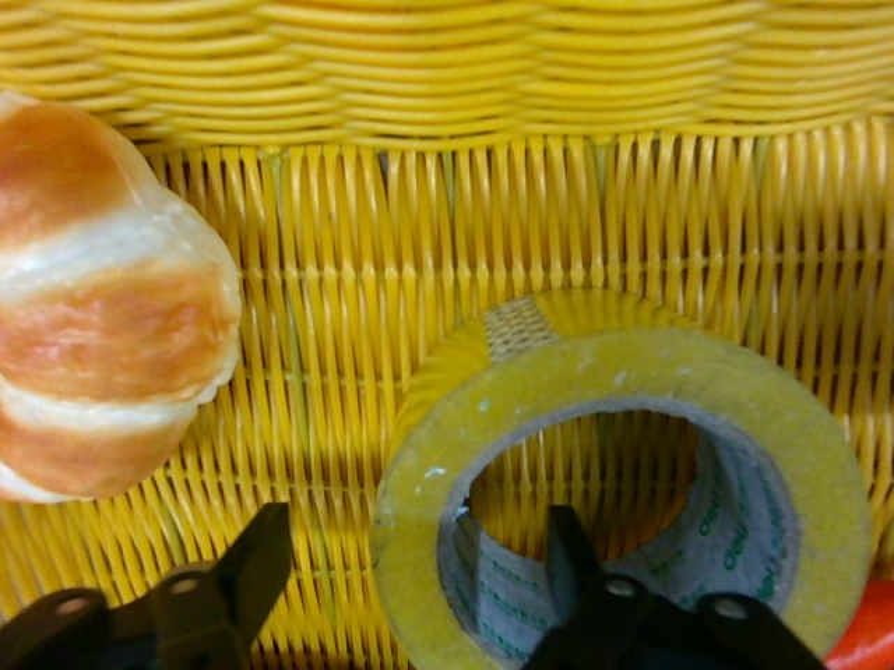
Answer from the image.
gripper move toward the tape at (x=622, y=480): 64 millimetres to the right; 17 millimetres up; 8 millimetres forward
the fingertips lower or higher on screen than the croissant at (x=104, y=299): lower
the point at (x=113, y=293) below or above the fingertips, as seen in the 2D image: above
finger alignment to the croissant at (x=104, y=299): 60 millimetres to the left; 75 millimetres up
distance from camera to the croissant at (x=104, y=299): 109 millimetres
